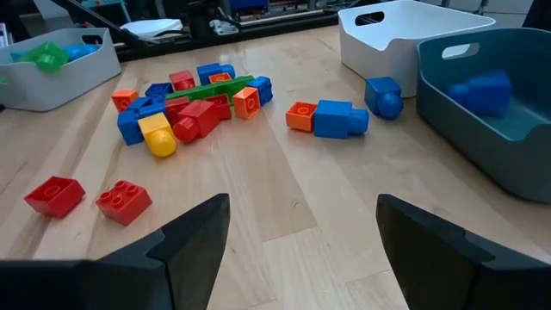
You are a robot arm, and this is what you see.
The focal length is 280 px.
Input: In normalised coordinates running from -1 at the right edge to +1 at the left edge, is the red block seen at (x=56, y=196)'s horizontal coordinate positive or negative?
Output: Positive.
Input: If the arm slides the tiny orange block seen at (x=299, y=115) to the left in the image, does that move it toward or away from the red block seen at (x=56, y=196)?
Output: Toward.
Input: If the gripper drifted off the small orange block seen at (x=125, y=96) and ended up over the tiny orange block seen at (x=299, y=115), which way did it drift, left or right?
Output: Right.
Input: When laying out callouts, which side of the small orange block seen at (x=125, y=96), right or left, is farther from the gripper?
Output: Left.
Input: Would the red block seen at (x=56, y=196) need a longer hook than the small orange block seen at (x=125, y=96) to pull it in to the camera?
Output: No.
